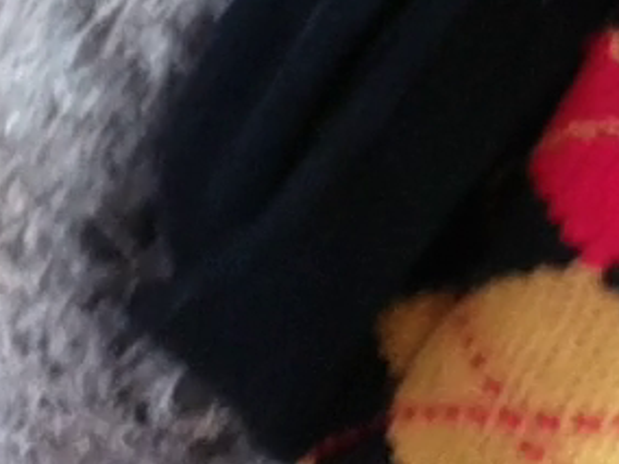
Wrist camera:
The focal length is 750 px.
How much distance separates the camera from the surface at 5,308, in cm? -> approximately 8.6cm
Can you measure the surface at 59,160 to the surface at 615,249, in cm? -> approximately 6.2cm
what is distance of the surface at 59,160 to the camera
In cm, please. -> approximately 8.4cm
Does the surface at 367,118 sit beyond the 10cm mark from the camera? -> no
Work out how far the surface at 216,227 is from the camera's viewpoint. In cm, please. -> approximately 8.1cm
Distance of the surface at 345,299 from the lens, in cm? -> approximately 8.1cm
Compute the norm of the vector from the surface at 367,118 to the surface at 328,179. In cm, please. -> approximately 0.7cm
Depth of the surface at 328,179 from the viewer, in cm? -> approximately 7.6cm
